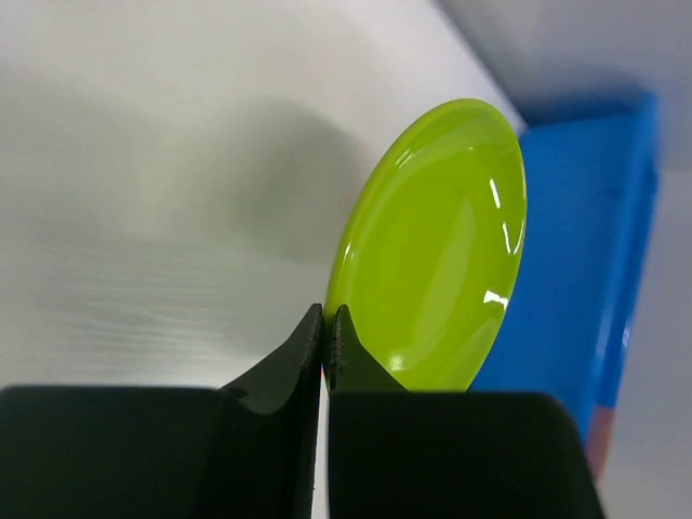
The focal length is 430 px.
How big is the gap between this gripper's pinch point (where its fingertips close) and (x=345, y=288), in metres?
0.013

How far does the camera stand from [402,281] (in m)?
0.191

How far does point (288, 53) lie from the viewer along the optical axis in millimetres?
238

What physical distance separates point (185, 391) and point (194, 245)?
0.190 meters

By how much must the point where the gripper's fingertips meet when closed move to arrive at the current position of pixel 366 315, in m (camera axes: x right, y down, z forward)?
(0.014, 0.005, 0.026)

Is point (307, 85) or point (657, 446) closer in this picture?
point (307, 85)

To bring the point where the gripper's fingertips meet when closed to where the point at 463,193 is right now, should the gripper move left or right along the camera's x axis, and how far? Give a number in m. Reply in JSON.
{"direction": "right", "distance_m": 0.062}

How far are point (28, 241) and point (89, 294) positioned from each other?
0.031m

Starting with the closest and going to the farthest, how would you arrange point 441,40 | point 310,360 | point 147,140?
point 310,360, point 147,140, point 441,40

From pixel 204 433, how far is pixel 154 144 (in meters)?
0.185

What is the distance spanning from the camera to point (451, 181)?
193mm

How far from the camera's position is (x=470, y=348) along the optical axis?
230 mm

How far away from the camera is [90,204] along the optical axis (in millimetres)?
172

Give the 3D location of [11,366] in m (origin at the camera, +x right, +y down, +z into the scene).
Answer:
(-0.128, 0.039, 0.160)

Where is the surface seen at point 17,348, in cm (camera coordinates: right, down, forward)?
(-12.6, 3.3, 16.1)

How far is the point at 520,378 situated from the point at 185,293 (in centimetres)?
43.0

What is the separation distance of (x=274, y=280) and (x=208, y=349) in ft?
0.184

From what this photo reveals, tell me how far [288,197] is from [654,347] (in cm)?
75.1

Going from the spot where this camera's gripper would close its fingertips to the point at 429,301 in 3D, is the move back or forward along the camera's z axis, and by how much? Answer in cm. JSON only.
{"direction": "forward", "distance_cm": 6.0}

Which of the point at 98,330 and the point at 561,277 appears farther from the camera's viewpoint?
the point at 561,277

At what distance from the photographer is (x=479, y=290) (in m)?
0.231

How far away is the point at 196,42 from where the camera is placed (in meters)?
0.195

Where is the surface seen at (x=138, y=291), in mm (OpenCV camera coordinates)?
(-95, 13, 194)

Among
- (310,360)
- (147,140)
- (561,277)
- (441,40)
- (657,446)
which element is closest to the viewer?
(310,360)

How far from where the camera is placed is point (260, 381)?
0.080 metres

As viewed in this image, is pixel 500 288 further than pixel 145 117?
Yes

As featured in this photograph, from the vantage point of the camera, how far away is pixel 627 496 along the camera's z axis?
723mm
